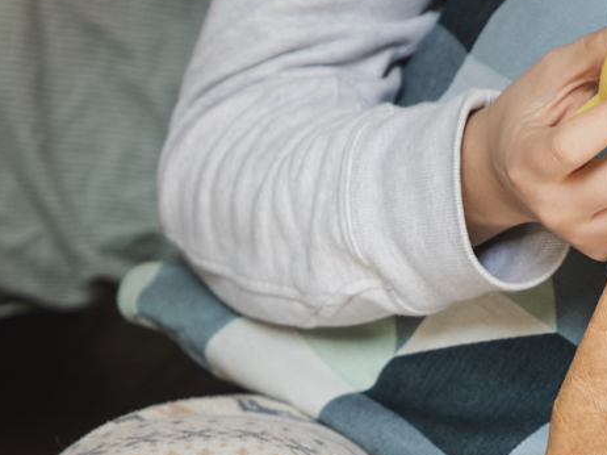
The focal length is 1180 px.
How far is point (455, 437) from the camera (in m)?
0.656
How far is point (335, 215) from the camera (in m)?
0.578
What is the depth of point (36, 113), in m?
0.785
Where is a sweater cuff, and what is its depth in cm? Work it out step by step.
Pixel: (432, 215)
Opposite edges: (367, 122), (490, 291)
Span in the image = sqrt((490 - 367)**2 + (291 - 122)**2) = 209 px
True span ~ 9.8 cm
Depth = focal length * true span / span in the image = 1180 * 9.8 / 209 = 55.3 cm
